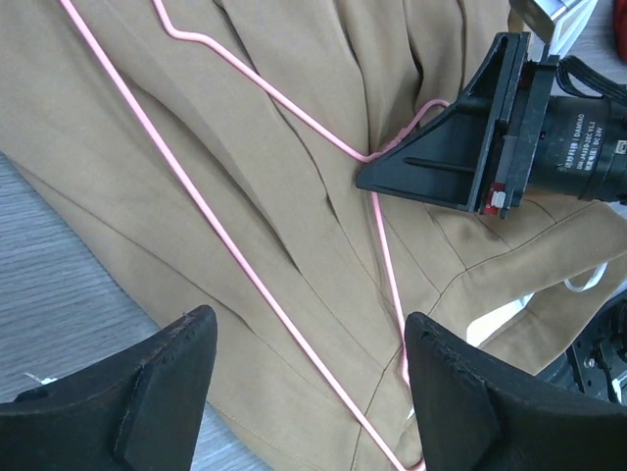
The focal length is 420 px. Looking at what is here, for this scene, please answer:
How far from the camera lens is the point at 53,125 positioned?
213 millimetres

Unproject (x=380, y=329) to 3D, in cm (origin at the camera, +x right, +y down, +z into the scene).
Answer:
(4.9, 6.8, 30.8)

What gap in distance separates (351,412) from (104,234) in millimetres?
197

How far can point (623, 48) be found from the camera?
0.491m

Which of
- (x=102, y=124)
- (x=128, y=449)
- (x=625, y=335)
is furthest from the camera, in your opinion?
(x=625, y=335)

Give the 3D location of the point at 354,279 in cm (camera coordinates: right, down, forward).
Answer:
(2.8, 3.0, 29.4)

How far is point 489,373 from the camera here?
81mm

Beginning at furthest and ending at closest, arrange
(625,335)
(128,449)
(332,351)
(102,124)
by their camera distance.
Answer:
(625,335) → (332,351) → (102,124) → (128,449)

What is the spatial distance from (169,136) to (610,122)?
241 millimetres

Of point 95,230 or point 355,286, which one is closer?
point 95,230

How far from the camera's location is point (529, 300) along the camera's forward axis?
37.1 cm

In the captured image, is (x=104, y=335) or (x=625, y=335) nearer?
(x=104, y=335)

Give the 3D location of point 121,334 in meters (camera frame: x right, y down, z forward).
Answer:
(-0.107, 0.055, 0.236)

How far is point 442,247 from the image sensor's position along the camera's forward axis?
1.071ft

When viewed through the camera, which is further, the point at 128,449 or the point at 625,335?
the point at 625,335

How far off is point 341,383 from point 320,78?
205 millimetres

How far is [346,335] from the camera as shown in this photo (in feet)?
0.961

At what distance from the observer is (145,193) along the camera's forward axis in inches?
9.17

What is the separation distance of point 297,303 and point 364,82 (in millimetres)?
160

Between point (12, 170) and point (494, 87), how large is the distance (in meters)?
0.264

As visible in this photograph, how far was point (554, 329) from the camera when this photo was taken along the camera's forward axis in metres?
0.358

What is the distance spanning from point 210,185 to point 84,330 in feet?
0.342

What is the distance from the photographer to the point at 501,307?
1.167 feet
